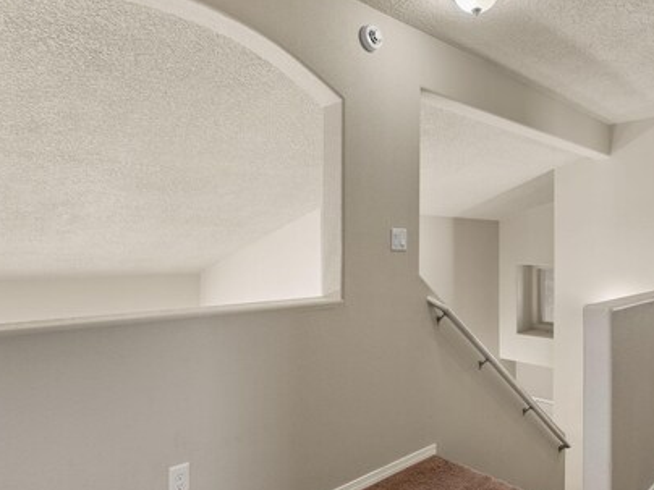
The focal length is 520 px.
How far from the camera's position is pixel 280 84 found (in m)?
2.88

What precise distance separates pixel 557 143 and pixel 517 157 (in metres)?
0.61

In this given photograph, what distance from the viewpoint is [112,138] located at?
2944 millimetres

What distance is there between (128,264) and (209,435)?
10.2ft

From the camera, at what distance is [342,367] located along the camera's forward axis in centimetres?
233

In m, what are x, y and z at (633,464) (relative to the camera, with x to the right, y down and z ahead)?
(1.28, 0.92, 2.03)

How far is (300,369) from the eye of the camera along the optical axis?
86.5 inches

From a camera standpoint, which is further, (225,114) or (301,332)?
(225,114)

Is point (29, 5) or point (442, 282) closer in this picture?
point (29, 5)

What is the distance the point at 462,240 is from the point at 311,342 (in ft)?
14.1

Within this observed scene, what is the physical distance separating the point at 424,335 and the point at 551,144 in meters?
2.26

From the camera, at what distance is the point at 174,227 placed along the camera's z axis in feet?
14.0

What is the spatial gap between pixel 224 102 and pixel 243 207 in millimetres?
1491

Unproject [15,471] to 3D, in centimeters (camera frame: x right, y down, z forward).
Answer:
(-88, 65, 161)

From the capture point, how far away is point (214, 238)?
15.8 ft

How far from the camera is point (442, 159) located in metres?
4.20

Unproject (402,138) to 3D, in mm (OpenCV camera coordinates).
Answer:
(380, -531, 2586)

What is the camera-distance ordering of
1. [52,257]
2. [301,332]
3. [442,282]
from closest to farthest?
[301,332]
[52,257]
[442,282]

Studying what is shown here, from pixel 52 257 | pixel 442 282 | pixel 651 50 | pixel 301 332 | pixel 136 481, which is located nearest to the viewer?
pixel 136 481

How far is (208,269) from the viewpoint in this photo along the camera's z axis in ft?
18.5

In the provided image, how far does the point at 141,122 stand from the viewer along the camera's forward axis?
9.41ft

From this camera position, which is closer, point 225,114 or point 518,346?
point 225,114

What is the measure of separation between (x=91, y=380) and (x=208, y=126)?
5.65ft
